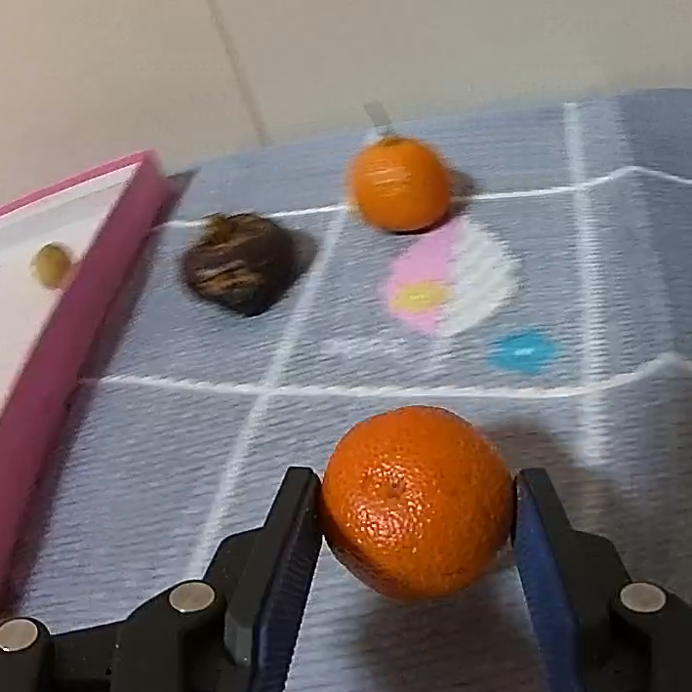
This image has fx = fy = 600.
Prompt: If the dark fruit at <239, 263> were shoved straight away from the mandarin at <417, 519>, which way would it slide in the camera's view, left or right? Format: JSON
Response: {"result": "left"}

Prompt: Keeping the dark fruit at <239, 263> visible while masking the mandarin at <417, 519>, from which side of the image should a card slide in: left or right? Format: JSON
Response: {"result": "right"}

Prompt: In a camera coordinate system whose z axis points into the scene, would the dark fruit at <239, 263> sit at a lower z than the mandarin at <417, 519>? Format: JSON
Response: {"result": "no"}

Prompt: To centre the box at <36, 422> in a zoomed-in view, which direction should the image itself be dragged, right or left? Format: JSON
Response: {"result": "right"}

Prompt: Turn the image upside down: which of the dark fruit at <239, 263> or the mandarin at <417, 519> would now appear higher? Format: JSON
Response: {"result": "the mandarin"}

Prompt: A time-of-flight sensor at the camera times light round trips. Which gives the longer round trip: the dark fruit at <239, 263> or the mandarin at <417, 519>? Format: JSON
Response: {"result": "the dark fruit"}

